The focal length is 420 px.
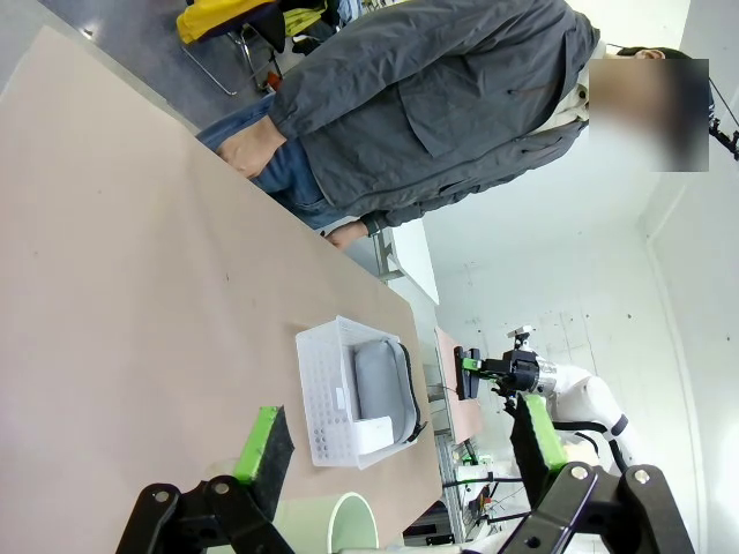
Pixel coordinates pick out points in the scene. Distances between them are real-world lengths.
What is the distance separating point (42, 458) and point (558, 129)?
0.91 meters

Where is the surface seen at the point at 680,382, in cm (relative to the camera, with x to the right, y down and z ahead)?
(254.0, 71.7, 280.7)

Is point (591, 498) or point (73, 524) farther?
point (73, 524)

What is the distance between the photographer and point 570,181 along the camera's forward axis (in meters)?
2.97

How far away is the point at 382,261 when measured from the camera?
1.56m

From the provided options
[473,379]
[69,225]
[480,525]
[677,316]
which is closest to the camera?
[69,225]

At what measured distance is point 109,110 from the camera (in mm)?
335

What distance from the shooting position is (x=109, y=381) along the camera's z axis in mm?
289

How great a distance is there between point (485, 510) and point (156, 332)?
2.47 meters

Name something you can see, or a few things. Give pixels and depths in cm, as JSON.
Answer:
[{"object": "pale green cup", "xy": [352, 519], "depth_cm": 32.7}, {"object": "basket", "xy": [335, 405], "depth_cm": 55.4}]

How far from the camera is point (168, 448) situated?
1.075ft

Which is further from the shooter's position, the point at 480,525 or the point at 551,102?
the point at 480,525

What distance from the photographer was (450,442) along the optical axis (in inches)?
80.67

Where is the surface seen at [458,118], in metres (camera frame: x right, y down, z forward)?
(0.142, -0.313, 0.675)

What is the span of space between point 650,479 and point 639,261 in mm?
3993

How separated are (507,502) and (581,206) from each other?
2.52m

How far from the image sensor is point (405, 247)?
4.825 feet

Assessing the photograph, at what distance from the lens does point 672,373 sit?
2.87 metres
